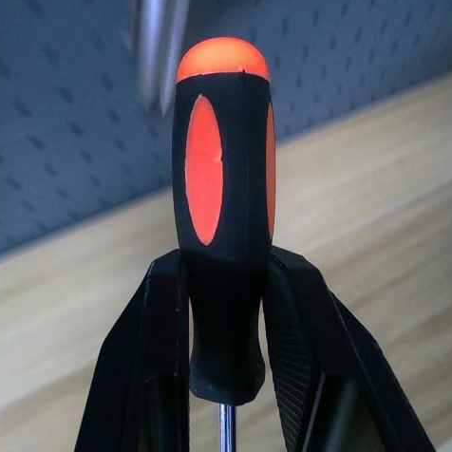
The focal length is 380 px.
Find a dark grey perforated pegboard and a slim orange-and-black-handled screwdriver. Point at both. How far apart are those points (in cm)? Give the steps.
Dark grey perforated pegboard: pixel (19, 133), depth ≈ 22.1 cm
Slim orange-and-black-handled screwdriver: pixel (211, 262), depth ≈ 8.9 cm
Gap in the image plane ≈ 12.3 cm
Depth gap = 22.1 - 8.9 = 13.2 cm
Straight-line distance = √(gap in the image plane² + depth gap²) = √(12.3² + 13.2²) = 18.0 cm
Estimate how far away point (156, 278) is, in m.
0.082
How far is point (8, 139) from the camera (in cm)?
22.1
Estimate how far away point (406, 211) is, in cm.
28.4
